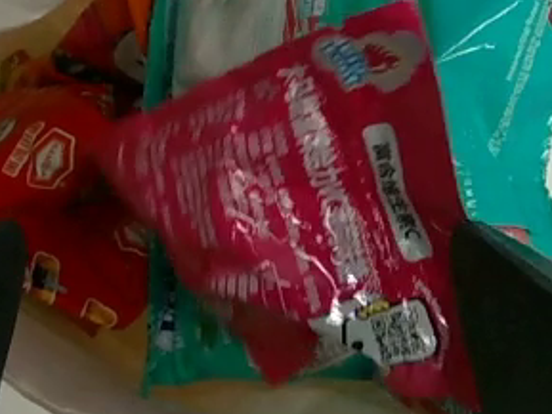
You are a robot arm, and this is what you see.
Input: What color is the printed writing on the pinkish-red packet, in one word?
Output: White
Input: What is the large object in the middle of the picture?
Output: It is a shiny pinkish-red packet with printed writing and a square code on it.
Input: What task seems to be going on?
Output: A gripper seems to be picking up or placing a packet among other packaged items.
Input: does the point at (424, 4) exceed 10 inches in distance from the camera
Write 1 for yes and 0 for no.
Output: 0
